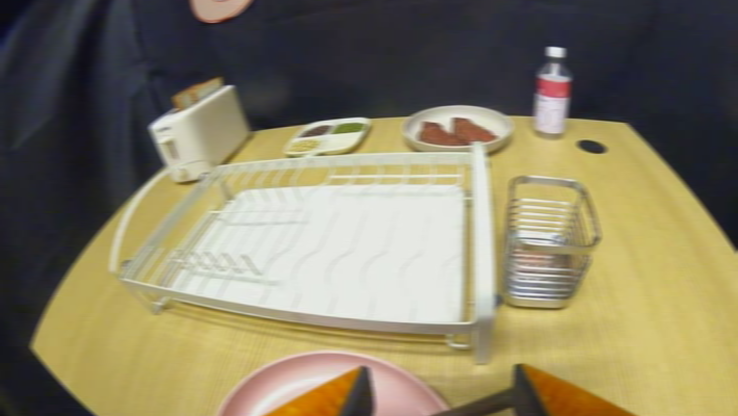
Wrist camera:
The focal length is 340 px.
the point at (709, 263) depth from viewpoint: 23.2 cm
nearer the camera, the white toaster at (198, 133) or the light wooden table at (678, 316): the light wooden table
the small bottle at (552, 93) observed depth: 47.6 cm
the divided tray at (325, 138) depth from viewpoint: 64.3 cm
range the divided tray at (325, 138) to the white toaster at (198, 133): 25.3 cm
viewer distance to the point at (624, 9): 43.7 cm
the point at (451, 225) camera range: 37.8 cm
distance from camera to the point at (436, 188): 44.3 cm
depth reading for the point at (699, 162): 55.8 cm
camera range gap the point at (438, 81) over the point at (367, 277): 36.4 cm
